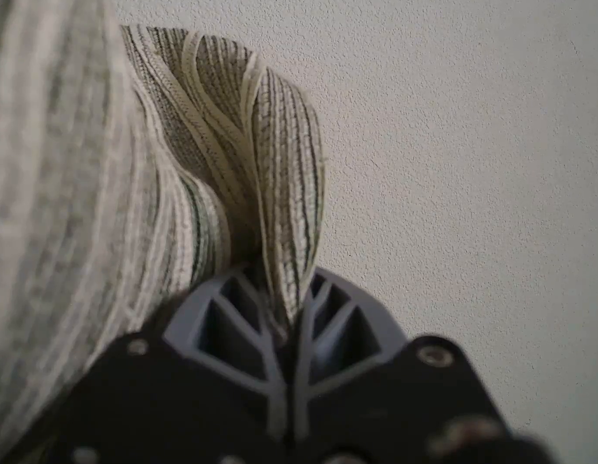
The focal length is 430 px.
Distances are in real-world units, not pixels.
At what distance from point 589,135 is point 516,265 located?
22.8cm

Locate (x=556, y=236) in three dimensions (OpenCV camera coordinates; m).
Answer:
(0.367, 0.014, 0.590)

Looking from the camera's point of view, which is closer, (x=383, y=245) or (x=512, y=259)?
(x=383, y=245)

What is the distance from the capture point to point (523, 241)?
0.560 metres

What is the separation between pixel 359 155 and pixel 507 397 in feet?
1.454

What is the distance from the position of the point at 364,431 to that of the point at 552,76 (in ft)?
1.999

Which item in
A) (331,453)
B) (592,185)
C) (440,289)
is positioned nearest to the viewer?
(331,453)

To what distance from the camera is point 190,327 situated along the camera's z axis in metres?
0.088

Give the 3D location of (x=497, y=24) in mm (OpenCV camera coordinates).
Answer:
(241, -241, 462)

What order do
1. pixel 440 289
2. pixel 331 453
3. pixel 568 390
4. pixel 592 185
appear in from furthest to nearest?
1. pixel 568 390
2. pixel 592 185
3. pixel 440 289
4. pixel 331 453

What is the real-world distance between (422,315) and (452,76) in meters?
0.277

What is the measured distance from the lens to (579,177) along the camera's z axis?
1.927 ft

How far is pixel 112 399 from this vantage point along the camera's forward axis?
2.66 inches

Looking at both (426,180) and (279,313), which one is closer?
(279,313)

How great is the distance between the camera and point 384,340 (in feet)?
0.283

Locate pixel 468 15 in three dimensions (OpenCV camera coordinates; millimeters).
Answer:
(197, -240, 442)

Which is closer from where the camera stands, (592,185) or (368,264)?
(368,264)

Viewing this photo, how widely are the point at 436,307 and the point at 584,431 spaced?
546 millimetres

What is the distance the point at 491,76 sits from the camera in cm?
47.6

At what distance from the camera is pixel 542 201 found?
56.0cm

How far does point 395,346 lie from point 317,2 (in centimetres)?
36.5

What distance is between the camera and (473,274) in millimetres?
532

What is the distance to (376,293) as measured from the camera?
0.473 metres
